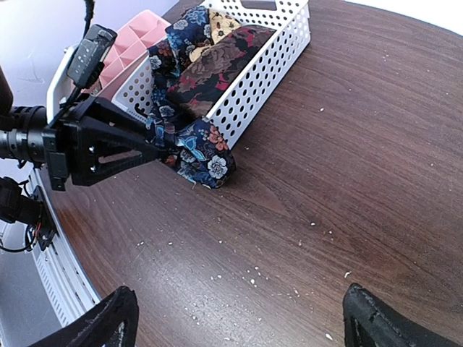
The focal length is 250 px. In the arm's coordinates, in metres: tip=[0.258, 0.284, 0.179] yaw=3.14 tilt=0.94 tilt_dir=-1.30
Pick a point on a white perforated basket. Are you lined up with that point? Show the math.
White perforated basket: at (249, 90)
Going straight down, the gripper lands at: (295, 292)
Error right in the picture ≈ -0.020 m
Error up in the picture ≈ 0.232 m
Picture right, in the arm's axes = (cos(yaw), sin(yaw)) = (cos(3.14), sin(3.14)) = (-1.000, 0.002)
Picture up, in the arm's axes = (-sin(yaw), cos(yaw)) = (-0.002, -1.000)
Move = error right × picture right + error up × picture up = -0.020 × (-1.000, 0.002) + 0.232 × (-0.002, -1.000) = (0.020, -0.232) m
Target = tip + move = (0.258, 0.284) + (0.020, -0.232) = (0.278, 0.052) m
Distance to move = √(0.020² + (-0.232)²) = 0.233 m
Lined up (within 0.02 m)? 0.233 ≥ 0.02, so no
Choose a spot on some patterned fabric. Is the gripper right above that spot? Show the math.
Patterned fabric: at (207, 77)
Going straight down, the gripper lands at: (295, 292)
Error right in the picture ≈ -0.062 m
Error up in the picture ≈ 0.240 m
Picture right, in the arm's axes = (cos(yaw), sin(yaw)) = (cos(3.14), sin(3.14)) = (-1.000, 0.002)
Picture up, in the arm's axes = (-sin(yaw), cos(yaw)) = (-0.002, -1.000)
Move = error right × picture right + error up × picture up = -0.062 × (-1.000, 0.002) + 0.240 × (-0.002, -1.000) = (0.062, -0.240) m
Target = tip + move = (0.258, 0.284) + (0.062, -0.240) = (0.320, 0.044) m
Distance to move = √(0.062² + (-0.240)²) = 0.248 m
Lined up (within 0.02 m)? 0.248 ≥ 0.02, so no
